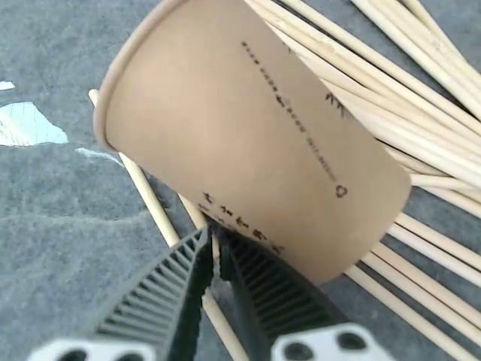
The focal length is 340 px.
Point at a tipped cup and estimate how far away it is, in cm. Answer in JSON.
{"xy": [255, 135], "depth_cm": 9.9}
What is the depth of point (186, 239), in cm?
11.7
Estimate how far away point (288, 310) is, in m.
0.08
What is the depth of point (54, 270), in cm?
14.9
